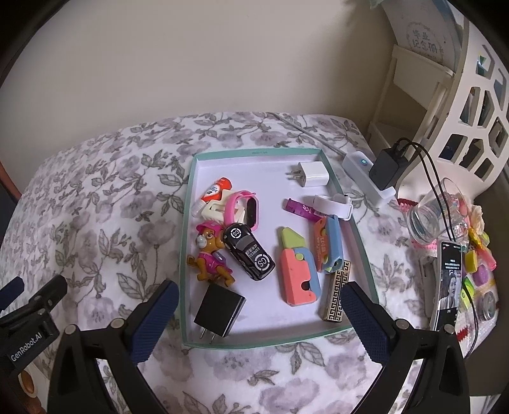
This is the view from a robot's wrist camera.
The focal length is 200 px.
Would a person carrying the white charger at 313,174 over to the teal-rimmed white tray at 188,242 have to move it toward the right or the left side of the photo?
left

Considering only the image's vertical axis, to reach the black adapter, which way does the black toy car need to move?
up

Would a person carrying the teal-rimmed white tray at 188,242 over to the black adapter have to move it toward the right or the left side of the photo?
right

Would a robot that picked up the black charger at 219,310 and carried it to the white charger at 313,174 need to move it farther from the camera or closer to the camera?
farther

